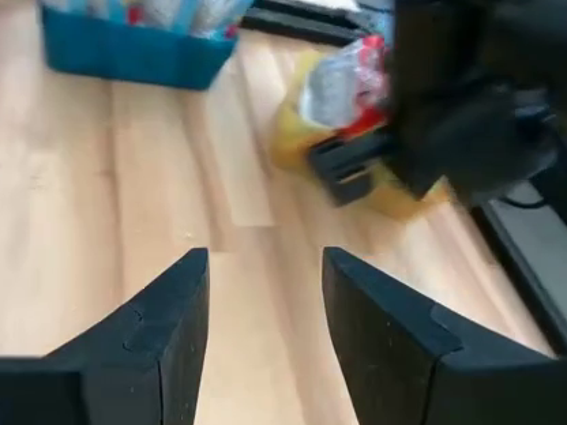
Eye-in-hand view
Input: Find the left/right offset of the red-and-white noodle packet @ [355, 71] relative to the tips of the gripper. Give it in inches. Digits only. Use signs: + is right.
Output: 3.8
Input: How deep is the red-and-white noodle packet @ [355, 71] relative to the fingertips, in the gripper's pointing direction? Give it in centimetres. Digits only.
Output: 29.1
